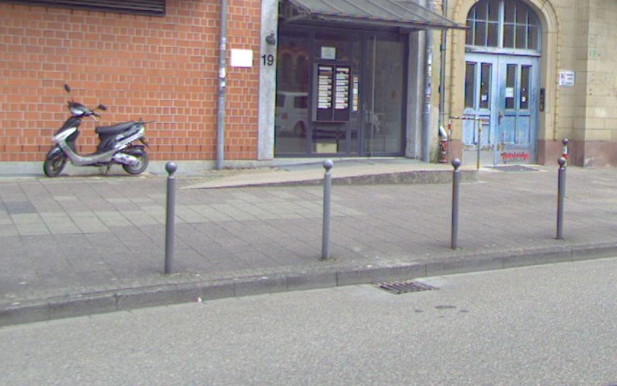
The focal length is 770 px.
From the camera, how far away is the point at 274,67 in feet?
54.1

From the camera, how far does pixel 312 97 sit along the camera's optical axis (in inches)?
582

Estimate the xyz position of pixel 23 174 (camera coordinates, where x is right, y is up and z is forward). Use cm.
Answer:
(-411, 27, 1166)

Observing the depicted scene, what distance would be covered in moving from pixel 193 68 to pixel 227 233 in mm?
5878

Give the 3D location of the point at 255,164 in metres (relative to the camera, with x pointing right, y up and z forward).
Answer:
(-0.91, 0.49, 13.73)

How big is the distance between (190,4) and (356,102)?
12.8 ft

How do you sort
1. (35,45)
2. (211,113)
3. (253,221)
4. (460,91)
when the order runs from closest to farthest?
(253,221), (35,45), (211,113), (460,91)

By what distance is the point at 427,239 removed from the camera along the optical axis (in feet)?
27.8

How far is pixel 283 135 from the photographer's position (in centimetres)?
1675

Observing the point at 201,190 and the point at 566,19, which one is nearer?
the point at 201,190

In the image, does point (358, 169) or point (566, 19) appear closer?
point (358, 169)

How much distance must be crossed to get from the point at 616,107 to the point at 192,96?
10064mm

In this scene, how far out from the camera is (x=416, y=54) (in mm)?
15443

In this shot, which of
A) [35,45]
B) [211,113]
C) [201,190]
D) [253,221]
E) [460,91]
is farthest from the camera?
[460,91]

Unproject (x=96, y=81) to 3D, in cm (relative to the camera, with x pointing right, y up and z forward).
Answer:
(-345, 177, 1290)

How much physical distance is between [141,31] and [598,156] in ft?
35.0

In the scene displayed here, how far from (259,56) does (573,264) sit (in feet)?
25.3

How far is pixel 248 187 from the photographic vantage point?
11.6m

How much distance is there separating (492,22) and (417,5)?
4.32m

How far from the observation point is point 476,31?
19323 millimetres

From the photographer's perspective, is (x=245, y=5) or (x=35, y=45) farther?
(x=245, y=5)

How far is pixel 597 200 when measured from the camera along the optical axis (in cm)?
1179

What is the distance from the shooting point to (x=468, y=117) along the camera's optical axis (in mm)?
16561
